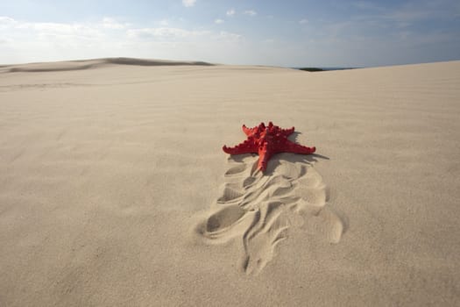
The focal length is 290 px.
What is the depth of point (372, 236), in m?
0.41
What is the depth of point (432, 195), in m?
0.46
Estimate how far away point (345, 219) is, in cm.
43.8
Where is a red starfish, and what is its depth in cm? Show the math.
Location: (267, 143)
Edges: (223, 146), (314, 147)
Apparent size = √((314 − 223)² + (147 − 146)²) = 91 px
Real size ≈ 19.0 cm
Distance = focal length × real size / apparent size = 290 × 19.0 / 91 = 60.5 cm
